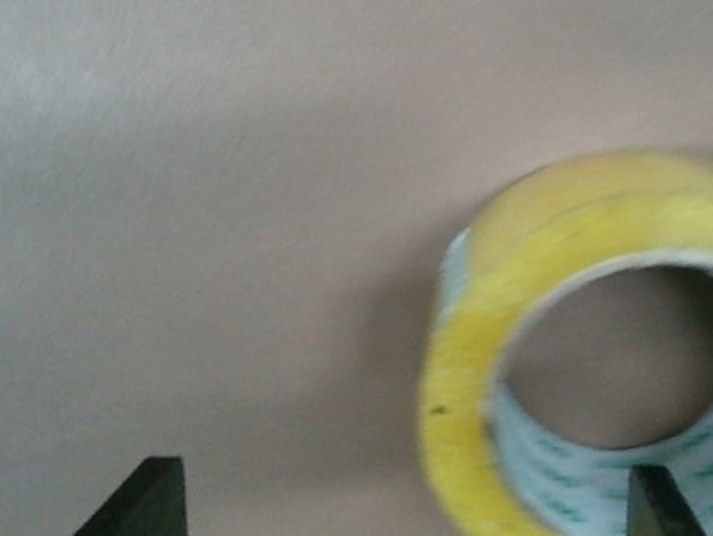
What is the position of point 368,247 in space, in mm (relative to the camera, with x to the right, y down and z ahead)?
(4, -6, 217)

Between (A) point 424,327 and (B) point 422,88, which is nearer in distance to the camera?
(B) point 422,88

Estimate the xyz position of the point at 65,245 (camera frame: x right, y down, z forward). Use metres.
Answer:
(-0.083, -0.007, 0.230)

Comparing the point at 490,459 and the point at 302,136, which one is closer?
the point at 490,459

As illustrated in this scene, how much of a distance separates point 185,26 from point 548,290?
120mm

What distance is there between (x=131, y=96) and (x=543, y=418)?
151mm

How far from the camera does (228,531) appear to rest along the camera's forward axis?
0.833 ft

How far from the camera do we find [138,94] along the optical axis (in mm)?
212

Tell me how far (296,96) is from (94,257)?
3.04 inches

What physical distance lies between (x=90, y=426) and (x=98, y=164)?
0.083 metres

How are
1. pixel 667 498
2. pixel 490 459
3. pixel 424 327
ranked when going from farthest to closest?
pixel 424 327, pixel 490 459, pixel 667 498

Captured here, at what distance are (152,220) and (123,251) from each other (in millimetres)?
13

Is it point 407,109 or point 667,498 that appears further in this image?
point 407,109

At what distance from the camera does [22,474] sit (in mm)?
258

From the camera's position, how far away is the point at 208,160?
0.215m

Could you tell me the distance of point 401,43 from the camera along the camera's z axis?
7.75 inches

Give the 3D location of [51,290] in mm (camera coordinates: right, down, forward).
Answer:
(-89, 6, 235)

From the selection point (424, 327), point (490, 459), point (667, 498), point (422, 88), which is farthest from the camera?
point (424, 327)

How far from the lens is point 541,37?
191 millimetres

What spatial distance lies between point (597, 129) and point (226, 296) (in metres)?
0.116

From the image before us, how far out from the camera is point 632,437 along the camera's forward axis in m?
0.224

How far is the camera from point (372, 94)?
7.97 inches

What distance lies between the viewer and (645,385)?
0.218 metres
